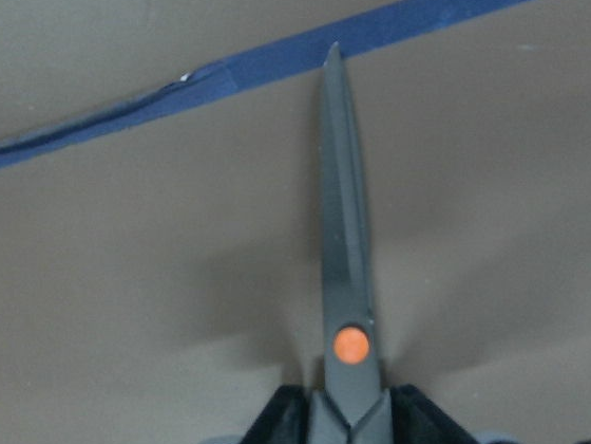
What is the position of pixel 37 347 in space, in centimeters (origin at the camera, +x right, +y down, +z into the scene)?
(-7.9, 3.8, 15.1)

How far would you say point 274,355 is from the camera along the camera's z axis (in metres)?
0.148

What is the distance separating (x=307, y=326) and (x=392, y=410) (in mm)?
36

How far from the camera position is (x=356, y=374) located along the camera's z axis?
13.5 centimetres

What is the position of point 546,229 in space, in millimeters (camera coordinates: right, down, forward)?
(72, 2, 139)

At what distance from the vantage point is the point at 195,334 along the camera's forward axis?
0.487 ft

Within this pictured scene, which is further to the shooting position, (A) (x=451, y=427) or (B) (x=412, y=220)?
(B) (x=412, y=220)

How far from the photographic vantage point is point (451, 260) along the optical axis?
14.1cm

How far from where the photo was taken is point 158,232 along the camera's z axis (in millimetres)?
144

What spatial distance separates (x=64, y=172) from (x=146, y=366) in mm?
62

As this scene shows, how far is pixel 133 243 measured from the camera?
0.475 feet

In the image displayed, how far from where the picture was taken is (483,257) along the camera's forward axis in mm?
141

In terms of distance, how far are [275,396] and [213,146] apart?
0.075 m

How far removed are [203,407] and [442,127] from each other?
11.0cm

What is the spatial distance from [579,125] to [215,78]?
10.2 cm

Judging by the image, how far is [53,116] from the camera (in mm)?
140

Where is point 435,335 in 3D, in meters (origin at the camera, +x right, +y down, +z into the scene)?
(0.042, 0.034, 0.145)

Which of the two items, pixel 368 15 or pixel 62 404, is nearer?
pixel 368 15

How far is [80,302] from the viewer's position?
0.148m

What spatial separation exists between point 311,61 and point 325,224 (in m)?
0.045
